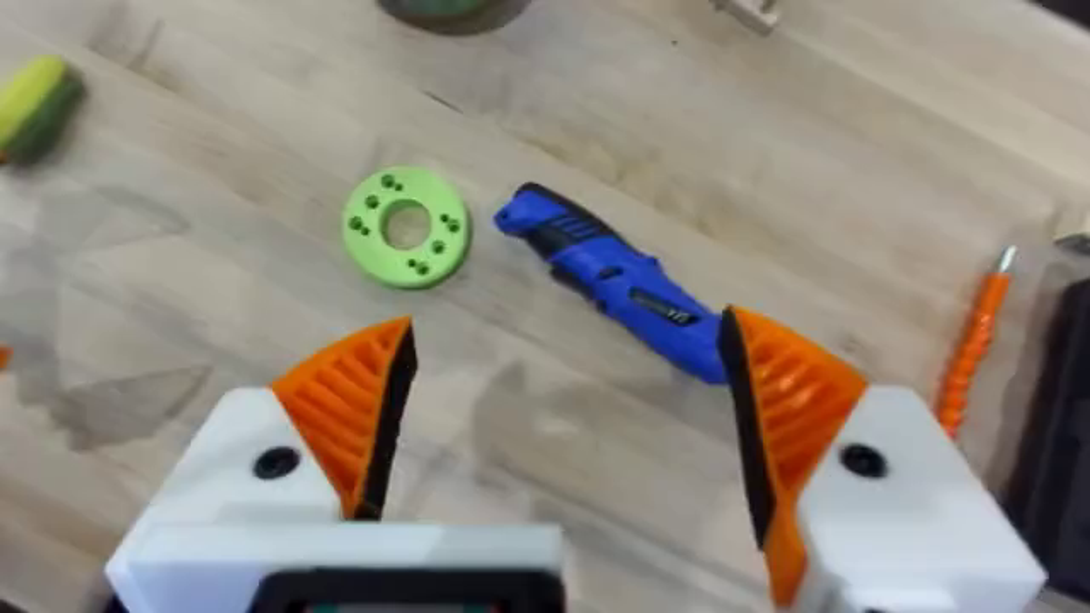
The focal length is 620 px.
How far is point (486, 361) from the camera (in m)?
0.456
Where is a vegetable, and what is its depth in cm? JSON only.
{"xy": [34, 103], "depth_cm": 43.2}
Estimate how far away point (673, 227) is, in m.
0.479
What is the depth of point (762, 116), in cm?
49.6
